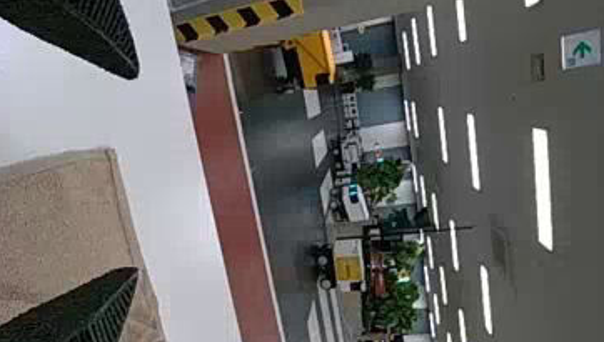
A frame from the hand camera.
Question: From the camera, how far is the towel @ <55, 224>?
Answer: 26.6 cm, roughly.

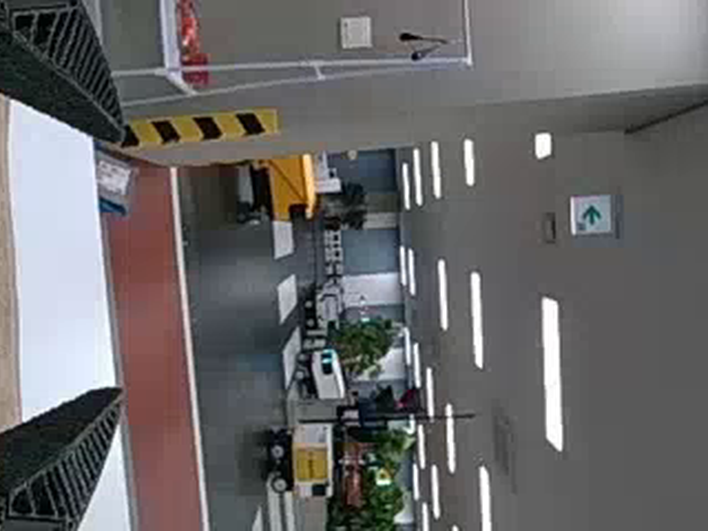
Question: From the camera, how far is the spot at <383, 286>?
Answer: 1107.3 cm, roughly.

